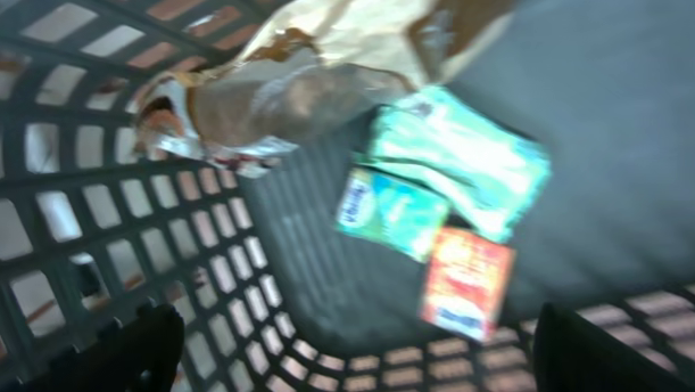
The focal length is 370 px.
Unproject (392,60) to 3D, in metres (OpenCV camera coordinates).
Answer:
(0.025, -0.073, 0.201)

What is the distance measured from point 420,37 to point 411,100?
3.31 inches

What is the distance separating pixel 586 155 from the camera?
26.7cm

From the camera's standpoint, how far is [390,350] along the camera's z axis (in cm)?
31.0

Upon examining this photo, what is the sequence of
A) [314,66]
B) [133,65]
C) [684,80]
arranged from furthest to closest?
1. [684,80]
2. [314,66]
3. [133,65]

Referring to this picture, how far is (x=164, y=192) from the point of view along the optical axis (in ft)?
0.780

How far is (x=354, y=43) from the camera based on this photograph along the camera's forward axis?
0.610 feet

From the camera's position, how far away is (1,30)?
0.125 m

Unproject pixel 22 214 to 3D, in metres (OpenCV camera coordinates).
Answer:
(-0.144, 0.008, 0.160)

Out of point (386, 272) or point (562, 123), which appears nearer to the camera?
point (562, 123)

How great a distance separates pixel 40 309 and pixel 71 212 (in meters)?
0.047

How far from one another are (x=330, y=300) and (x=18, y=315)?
22.0 centimetres

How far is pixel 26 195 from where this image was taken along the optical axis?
162 mm

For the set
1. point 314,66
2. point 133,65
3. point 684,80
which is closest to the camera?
point 133,65

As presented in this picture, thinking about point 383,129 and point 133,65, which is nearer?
point 133,65

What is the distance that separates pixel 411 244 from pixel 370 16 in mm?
163

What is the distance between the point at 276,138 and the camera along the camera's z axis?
246 mm

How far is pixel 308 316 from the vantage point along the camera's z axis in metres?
0.332

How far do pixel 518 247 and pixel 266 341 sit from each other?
8.22 inches

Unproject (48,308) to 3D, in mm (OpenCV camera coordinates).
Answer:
(-132, 50, 161)

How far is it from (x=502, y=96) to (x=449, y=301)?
15.7cm

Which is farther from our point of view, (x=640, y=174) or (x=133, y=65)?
(x=640, y=174)

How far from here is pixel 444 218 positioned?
274mm
